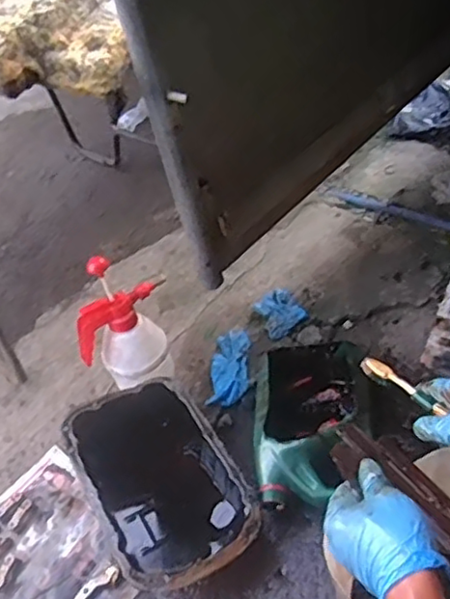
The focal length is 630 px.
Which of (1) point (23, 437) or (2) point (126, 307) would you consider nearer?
(2) point (126, 307)

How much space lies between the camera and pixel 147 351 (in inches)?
42.76

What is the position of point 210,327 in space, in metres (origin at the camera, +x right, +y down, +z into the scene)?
(-0.029, 0.058, 1.301)

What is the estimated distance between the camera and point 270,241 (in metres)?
1.474

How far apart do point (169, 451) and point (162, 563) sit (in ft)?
0.646

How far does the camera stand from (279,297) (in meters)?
1.292

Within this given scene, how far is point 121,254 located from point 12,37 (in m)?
0.727

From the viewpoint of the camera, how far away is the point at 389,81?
1282 millimetres

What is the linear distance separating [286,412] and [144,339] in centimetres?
27.8

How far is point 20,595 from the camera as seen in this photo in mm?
983

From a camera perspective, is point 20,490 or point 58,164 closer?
point 20,490

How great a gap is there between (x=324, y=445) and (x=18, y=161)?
137.3 centimetres

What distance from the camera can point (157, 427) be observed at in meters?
1.047

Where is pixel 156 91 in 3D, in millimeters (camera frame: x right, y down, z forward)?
(-88, -275, 850)

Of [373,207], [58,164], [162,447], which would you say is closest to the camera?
[162,447]

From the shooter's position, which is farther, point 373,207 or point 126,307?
point 373,207

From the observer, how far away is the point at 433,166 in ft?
5.044

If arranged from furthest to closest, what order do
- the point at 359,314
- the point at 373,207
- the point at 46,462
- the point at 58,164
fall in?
the point at 58,164
the point at 373,207
the point at 359,314
the point at 46,462

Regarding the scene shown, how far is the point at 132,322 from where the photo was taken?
1057 millimetres

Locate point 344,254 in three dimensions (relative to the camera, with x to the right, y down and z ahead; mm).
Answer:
(265, -100, 1379)

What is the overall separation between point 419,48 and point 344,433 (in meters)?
0.788

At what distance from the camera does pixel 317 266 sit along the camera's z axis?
4.501 ft

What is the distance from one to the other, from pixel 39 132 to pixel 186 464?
4.230 ft
